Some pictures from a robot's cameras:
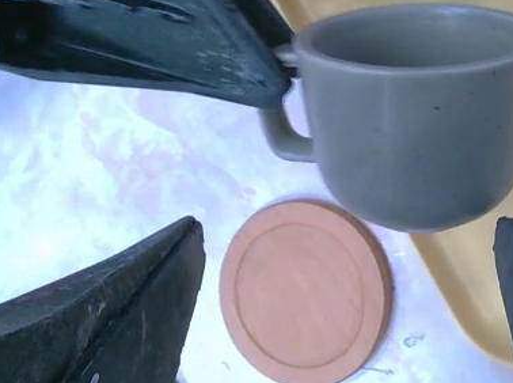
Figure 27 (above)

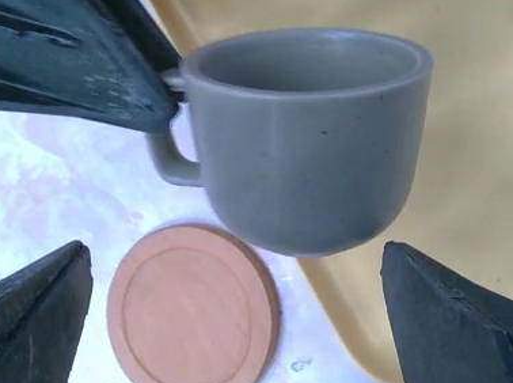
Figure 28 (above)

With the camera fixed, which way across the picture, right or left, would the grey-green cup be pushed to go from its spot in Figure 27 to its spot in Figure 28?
Left.
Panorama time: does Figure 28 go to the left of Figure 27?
No.
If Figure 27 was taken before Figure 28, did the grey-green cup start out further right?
Yes.
